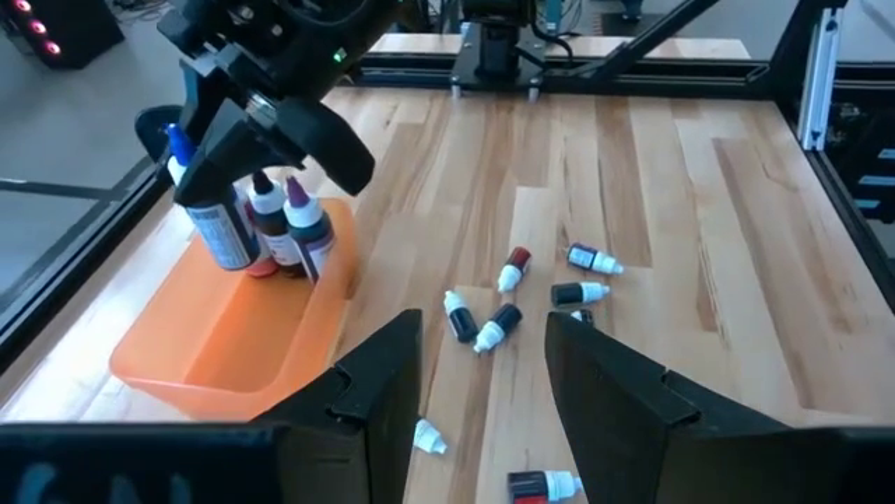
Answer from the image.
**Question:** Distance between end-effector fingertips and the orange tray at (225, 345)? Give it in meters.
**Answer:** 0.347

